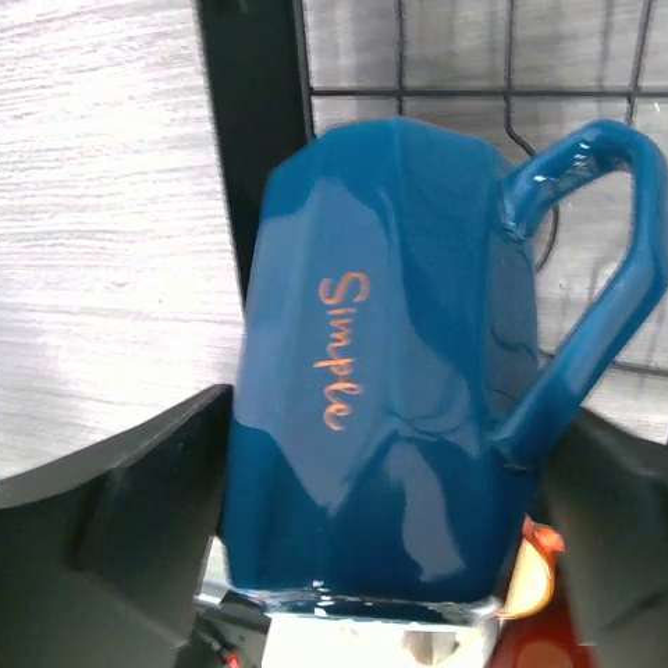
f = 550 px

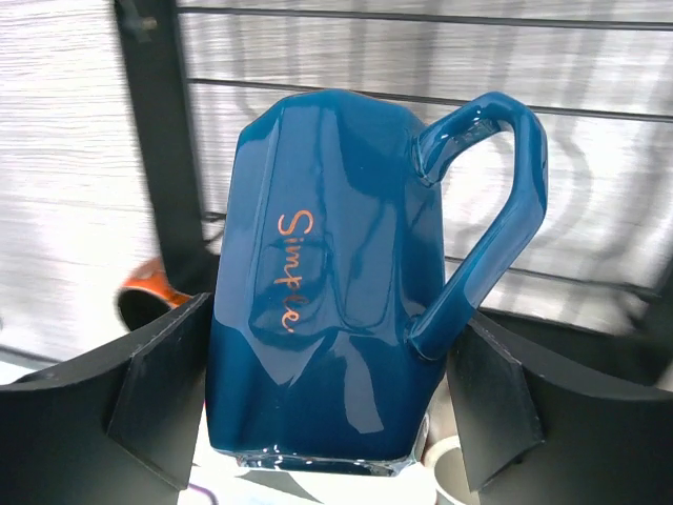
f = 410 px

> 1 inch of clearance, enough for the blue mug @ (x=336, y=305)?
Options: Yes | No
No
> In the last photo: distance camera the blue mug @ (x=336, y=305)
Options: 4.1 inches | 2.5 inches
4.1 inches
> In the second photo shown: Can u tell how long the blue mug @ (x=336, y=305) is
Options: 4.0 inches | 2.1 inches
4.0 inches
